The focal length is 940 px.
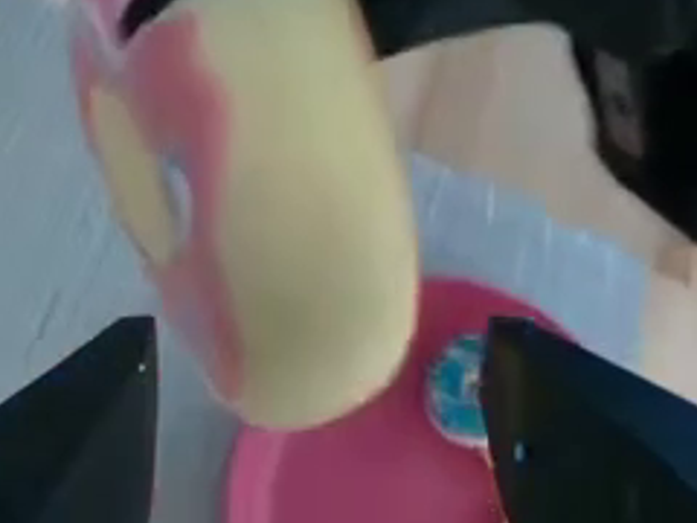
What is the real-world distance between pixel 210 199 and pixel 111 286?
25.8cm

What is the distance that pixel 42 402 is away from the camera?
0.266ft

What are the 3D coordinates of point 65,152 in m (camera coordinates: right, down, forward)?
(-0.116, -0.044, 0.374)

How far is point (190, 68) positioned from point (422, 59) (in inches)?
14.49

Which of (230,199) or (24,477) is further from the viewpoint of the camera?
(230,199)

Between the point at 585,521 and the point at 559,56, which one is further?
the point at 559,56

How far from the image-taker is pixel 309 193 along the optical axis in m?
0.121

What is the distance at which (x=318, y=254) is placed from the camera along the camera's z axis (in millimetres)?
123

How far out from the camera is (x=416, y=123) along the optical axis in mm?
458

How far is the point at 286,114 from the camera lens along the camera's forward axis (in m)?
0.118

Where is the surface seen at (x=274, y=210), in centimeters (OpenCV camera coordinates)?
(-1.0, -0.7, 12.1)

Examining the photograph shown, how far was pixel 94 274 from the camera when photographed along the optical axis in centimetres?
36.5

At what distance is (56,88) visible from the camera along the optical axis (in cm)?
37.9

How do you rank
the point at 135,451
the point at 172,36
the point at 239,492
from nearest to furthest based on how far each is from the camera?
the point at 135,451
the point at 172,36
the point at 239,492

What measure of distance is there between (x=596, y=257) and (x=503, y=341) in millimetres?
392

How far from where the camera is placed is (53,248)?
36.1cm

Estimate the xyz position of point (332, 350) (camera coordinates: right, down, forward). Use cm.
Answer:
(-0.3, 1.2, 12.9)

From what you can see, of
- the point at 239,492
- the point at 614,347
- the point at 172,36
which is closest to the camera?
the point at 172,36

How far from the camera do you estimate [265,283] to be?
124 mm

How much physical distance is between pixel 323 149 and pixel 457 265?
1.067ft

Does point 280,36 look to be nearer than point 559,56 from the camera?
Yes

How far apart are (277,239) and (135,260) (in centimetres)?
26.3
